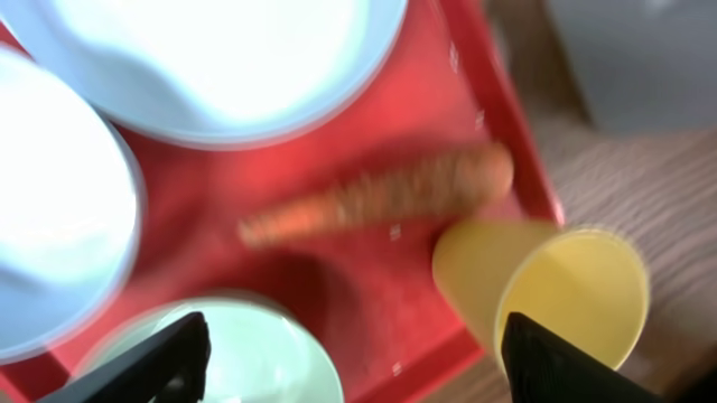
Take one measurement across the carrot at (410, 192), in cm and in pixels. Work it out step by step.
True size ≈ 14.4 cm
Endpoints: (239, 231), (512, 169)
Size in the image = √((512 − 239)² + (231 − 169)²) = 280 px
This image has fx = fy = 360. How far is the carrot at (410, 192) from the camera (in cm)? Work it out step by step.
Distance from the camera = focal length × true size ÷ size in the image = 360 × 14.4 ÷ 280 = 18.5 cm
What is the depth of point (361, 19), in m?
0.190
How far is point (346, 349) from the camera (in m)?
0.222
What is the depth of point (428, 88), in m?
0.209
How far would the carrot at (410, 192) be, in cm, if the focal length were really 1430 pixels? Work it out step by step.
Distance from the camera = focal length × true size ÷ size in the image = 1430 × 14.4 ÷ 280 = 73.5 cm
